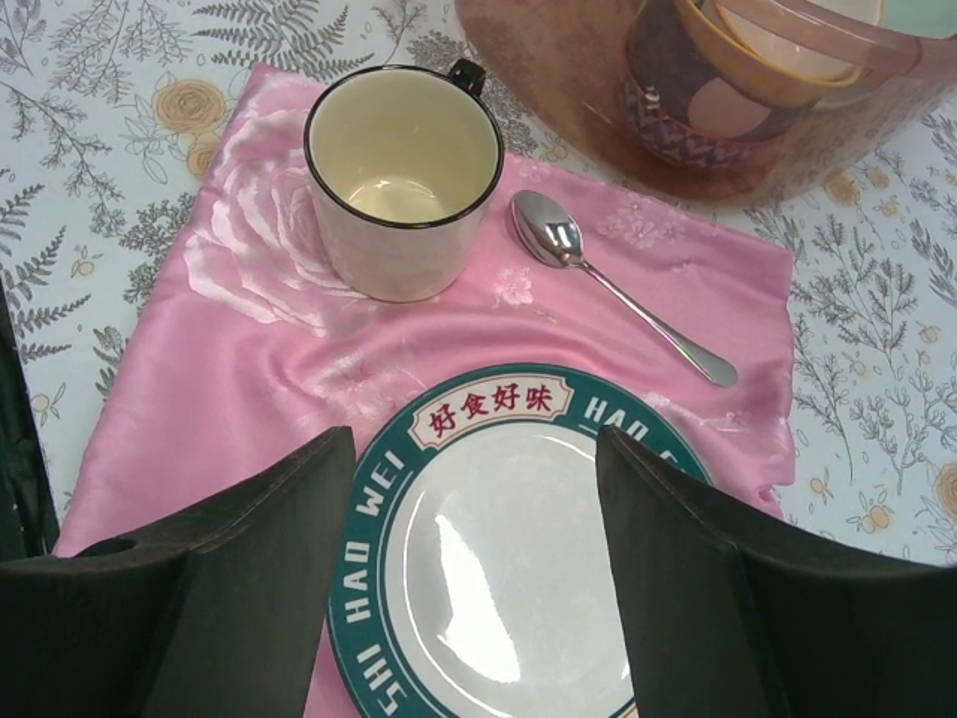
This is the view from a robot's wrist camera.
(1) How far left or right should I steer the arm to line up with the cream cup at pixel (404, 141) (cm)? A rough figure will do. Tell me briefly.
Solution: About 4cm to the left.
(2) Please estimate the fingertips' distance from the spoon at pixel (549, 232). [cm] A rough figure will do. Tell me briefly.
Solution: Looks like 22cm.
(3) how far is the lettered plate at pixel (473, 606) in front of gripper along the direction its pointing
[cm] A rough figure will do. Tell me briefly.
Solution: 1cm ahead.
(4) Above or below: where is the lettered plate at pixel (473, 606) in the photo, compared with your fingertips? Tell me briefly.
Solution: The lettered plate at pixel (473, 606) appears below the fingertips in the photo.
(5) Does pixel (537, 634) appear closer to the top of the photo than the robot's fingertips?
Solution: No.
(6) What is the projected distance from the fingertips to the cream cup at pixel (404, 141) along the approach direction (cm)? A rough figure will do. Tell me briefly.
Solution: Around 21cm forward.
